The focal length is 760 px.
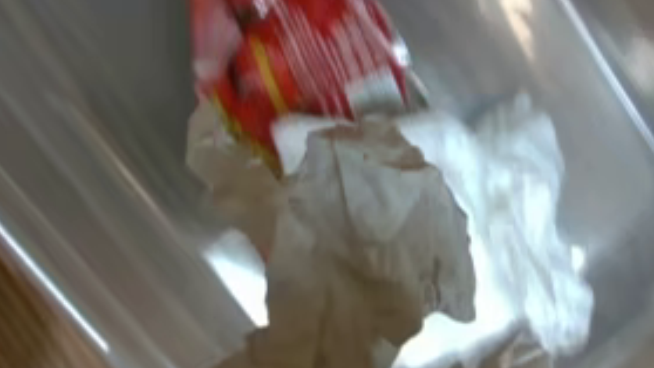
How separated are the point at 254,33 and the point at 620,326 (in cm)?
18.6

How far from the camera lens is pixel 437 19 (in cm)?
27.4

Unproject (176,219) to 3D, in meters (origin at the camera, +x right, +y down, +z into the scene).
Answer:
(-0.052, 0.012, 0.271)

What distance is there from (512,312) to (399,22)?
0.359ft

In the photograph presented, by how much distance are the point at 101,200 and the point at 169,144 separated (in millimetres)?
30

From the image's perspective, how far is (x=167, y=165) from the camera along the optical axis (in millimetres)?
267

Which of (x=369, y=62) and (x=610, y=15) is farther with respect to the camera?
(x=610, y=15)

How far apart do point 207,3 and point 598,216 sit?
0.169m

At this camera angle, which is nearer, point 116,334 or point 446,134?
point 446,134

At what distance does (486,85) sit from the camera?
28.0 centimetres

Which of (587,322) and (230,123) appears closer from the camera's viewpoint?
(230,123)

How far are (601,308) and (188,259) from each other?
0.162 meters

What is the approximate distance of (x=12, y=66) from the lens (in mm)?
256

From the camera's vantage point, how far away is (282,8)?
236mm

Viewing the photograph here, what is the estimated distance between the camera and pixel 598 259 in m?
0.295

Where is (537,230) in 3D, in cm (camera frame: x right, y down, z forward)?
(7.3, 1.6, 25.9)

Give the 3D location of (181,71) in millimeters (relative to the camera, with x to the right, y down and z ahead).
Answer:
(-49, -39, 263)

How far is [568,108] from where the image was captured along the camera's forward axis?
28.5 centimetres

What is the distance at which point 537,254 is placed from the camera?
10.25 inches

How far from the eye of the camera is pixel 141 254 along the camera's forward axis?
0.271 m

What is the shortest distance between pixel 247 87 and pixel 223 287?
7.8 centimetres
